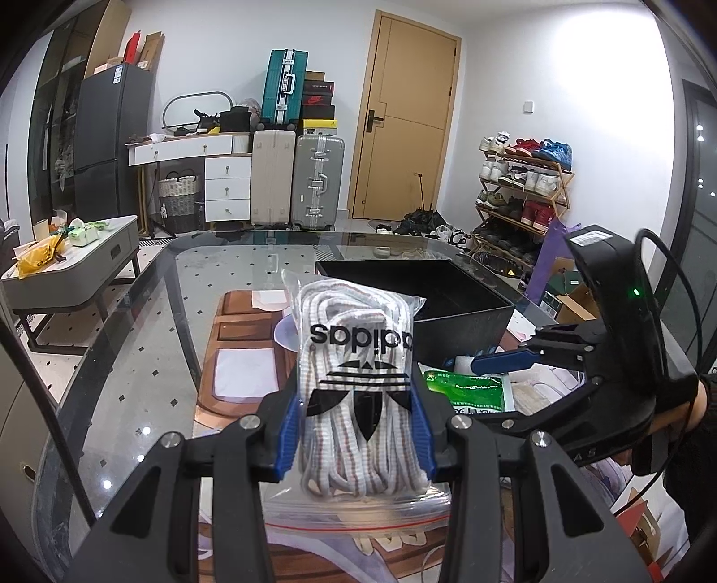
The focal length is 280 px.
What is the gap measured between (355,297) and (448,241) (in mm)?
2185

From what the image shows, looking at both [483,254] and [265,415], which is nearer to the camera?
[265,415]

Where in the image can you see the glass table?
(135, 359)

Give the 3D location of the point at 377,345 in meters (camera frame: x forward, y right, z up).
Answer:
(0.109, 0.008, -0.019)

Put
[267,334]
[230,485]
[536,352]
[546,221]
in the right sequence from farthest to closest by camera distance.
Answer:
1. [546,221]
2. [267,334]
3. [536,352]
4. [230,485]

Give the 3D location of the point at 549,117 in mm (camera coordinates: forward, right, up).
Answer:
(1234, 1322, 1246)

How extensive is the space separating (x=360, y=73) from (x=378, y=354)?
262.6 cm

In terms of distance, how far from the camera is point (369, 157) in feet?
7.50

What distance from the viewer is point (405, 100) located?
2047 millimetres

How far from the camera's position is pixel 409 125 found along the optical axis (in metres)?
2.20

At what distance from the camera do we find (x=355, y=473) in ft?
0.28

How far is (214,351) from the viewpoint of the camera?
0.24 metres

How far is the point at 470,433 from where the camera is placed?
7.0cm

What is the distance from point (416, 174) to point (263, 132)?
60.73 inches

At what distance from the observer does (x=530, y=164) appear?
138.0 cm

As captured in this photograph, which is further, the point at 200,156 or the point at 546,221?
the point at 200,156

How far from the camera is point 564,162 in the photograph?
3.632 feet

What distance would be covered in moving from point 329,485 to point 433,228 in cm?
244.0
